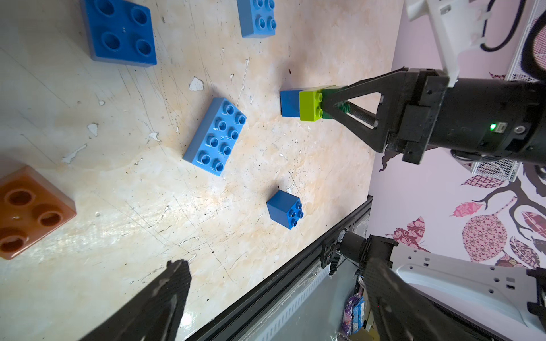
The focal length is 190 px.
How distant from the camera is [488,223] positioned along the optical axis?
0.564m

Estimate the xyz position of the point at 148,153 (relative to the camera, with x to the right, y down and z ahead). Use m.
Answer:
(-0.101, -0.007, 0.153)

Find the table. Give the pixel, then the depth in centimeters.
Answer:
(142,207), 15.7 centimeters

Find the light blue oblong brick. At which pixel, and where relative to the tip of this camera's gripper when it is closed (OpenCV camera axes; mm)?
[214,136], offset (-55, -74, 78)

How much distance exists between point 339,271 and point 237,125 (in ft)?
1.961

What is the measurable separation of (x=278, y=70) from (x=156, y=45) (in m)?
0.140

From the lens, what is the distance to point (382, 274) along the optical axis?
0.083 metres

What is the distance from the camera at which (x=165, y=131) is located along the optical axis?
15.9 centimetres

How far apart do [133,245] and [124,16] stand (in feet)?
0.504

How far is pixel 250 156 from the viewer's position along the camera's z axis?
0.236m

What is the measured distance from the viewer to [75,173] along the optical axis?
12.4 centimetres

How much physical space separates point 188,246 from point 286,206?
4.96 inches

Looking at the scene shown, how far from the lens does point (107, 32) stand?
0.344ft

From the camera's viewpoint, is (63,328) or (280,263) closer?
(63,328)

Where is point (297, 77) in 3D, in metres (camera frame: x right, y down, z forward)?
(0.031, -0.116, 0.274)

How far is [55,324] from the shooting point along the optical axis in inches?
5.15

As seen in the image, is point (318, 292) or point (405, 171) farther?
point (405, 171)

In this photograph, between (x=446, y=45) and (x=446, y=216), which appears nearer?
(x=446, y=45)

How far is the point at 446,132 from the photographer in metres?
0.161

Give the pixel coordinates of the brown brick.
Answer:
[30, 211]
